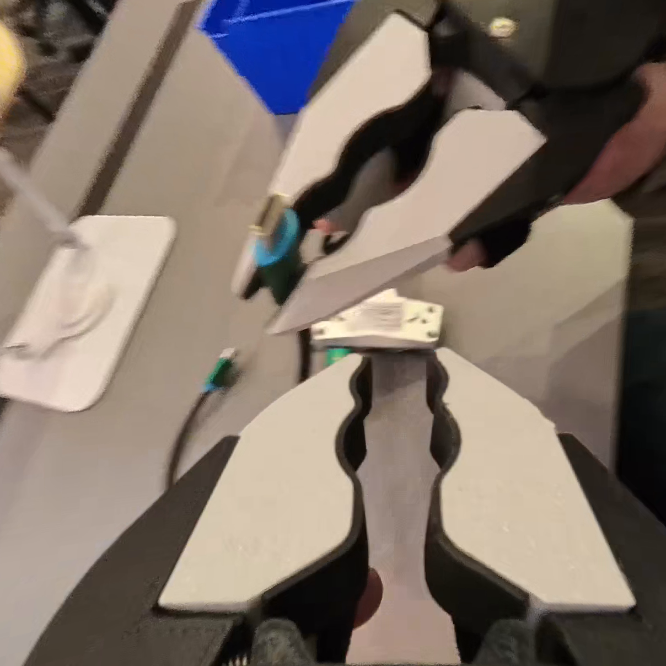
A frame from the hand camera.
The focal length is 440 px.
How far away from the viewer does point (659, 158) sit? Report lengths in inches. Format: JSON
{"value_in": 7.1}
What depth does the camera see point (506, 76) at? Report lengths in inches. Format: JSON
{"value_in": 5.7}
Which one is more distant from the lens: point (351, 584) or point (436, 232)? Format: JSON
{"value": "point (436, 232)"}
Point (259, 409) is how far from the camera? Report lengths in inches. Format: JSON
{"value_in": 14.9}
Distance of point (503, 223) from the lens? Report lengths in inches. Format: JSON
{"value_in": 5.3}
